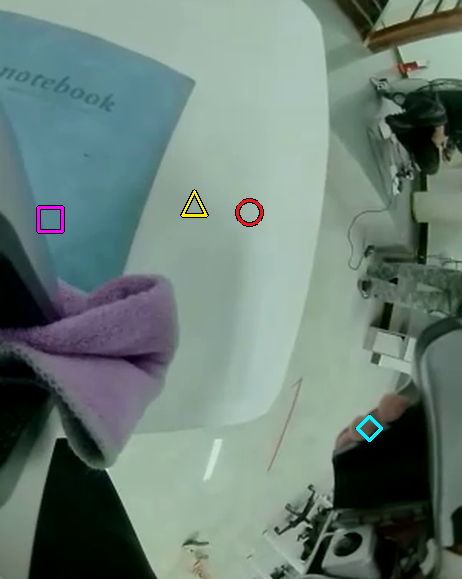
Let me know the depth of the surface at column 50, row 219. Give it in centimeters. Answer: ~9.9 cm
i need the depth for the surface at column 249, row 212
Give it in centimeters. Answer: ~18.9 cm
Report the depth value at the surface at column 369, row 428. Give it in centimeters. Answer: ~10.6 cm
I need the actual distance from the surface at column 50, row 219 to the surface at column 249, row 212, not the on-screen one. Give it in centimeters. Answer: ~14.0 cm
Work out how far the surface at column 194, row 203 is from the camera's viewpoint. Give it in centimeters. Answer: ~15.8 cm
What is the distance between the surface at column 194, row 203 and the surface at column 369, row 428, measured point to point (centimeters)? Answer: ~17.3 cm
